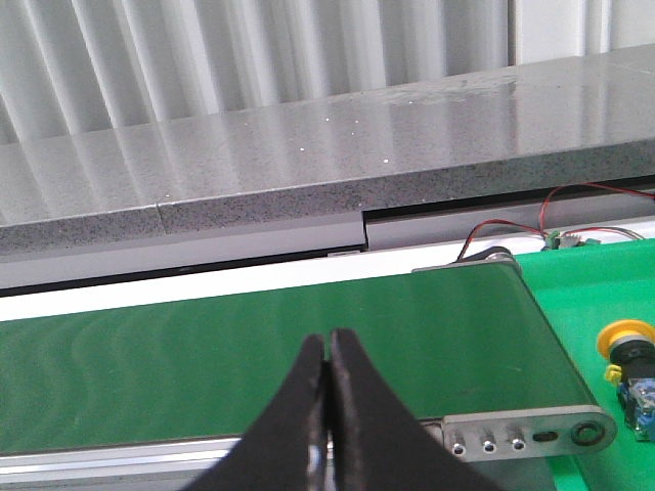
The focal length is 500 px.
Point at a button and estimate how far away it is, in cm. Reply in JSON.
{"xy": [632, 359], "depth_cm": 33.2}
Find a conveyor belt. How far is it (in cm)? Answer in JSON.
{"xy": [257, 357], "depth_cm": 32.7}
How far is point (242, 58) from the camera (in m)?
1.002
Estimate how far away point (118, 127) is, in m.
1.086
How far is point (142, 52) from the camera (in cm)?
98.4
